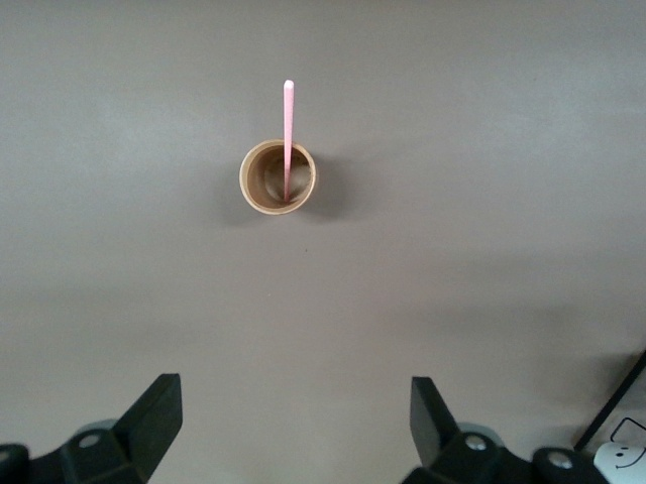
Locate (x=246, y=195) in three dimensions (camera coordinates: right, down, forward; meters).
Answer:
(-0.084, -0.051, 0.415)

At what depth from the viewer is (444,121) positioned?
20.57 inches

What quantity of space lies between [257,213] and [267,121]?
0.414 feet

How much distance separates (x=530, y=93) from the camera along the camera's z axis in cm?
51.3

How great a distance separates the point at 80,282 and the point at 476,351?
600 millimetres

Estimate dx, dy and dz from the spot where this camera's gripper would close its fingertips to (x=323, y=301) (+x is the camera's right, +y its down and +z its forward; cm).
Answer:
(0.8, 2.6, 40.9)

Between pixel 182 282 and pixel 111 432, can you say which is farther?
pixel 182 282

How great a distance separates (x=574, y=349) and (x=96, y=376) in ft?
2.397

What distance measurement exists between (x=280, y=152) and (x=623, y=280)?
51.6 centimetres

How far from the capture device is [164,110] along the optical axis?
1.736 ft

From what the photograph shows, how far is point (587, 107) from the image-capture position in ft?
1.688

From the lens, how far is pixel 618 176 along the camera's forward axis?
52.9cm

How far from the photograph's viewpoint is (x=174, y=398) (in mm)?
143

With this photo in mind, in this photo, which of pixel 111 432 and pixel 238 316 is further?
pixel 238 316

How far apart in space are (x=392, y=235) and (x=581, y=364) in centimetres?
35.0

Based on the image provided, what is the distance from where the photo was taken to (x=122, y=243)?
1.851 feet

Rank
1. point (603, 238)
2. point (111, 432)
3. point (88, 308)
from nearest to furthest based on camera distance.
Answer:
point (111, 432) < point (603, 238) < point (88, 308)

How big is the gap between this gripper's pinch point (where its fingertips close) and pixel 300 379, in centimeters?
45.8

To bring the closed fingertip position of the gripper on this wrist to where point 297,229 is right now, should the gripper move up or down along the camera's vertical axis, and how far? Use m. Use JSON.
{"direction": "up", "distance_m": 0.080}

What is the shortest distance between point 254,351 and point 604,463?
50.1cm

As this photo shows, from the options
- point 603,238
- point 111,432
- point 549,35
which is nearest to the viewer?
point 111,432

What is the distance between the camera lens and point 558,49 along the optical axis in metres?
0.503

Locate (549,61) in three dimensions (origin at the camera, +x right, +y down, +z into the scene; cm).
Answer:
(29.3, -23.9, 50.6)

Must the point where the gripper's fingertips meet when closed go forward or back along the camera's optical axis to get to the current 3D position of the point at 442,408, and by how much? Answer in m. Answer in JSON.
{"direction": "back", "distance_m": 0.040}

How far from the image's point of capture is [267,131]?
0.531 metres

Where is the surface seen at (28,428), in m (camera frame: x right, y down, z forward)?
(-0.477, 0.297, 0.623)

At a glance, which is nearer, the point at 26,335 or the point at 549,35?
the point at 549,35
